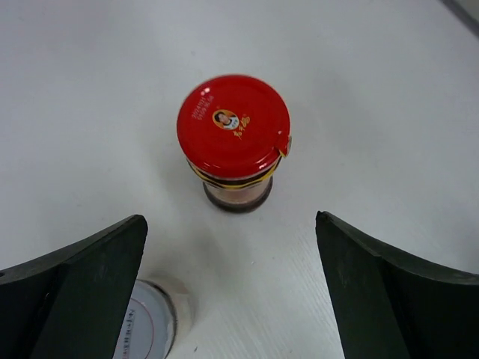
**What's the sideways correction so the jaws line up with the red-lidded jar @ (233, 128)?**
Looks like 0.1 cm to the right.

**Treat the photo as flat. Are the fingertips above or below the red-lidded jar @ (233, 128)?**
The fingertips appear below the red-lidded jar @ (233, 128) in the photo.

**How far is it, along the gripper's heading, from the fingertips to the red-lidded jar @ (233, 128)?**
Looks like 4.9 cm.

